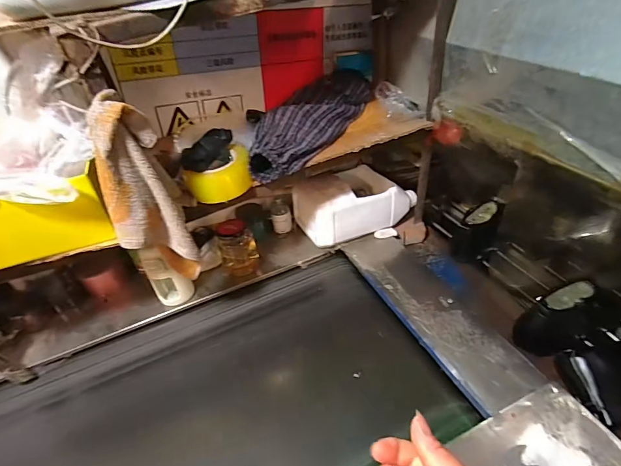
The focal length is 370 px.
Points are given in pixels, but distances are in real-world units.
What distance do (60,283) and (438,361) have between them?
82.0cm

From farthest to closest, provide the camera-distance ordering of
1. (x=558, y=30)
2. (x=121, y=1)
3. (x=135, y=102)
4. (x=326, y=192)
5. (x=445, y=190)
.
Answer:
1. (x=445, y=190)
2. (x=326, y=192)
3. (x=135, y=102)
4. (x=558, y=30)
5. (x=121, y=1)

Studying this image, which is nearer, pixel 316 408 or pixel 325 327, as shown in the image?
pixel 316 408

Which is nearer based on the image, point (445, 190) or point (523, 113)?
point (523, 113)

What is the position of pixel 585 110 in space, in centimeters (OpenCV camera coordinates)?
(38.4, -17.1, 50.7)

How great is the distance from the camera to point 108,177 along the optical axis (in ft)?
1.577

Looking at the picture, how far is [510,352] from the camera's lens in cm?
64.5

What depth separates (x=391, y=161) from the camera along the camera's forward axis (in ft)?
3.462

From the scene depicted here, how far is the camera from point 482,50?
2.039 feet

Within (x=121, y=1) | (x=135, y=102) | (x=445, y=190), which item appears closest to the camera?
(x=121, y=1)

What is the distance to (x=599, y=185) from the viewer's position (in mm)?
534

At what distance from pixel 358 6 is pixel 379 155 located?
37.5 centimetres

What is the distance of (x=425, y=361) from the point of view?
2.194ft

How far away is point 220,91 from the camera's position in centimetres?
81.6

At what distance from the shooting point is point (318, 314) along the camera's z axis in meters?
0.790

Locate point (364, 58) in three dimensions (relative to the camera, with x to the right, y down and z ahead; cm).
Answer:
(13.1, -42.5, 89.6)

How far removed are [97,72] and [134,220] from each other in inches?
7.62

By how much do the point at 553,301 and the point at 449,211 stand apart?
0.571 m

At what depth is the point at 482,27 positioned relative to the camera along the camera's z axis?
61.8 centimetres

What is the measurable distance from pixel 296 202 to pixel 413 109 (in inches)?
14.40

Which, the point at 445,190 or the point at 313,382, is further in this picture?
the point at 445,190

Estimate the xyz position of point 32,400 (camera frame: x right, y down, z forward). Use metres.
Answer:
(-0.543, 0.327, 0.733)

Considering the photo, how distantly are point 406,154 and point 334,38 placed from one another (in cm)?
35.3
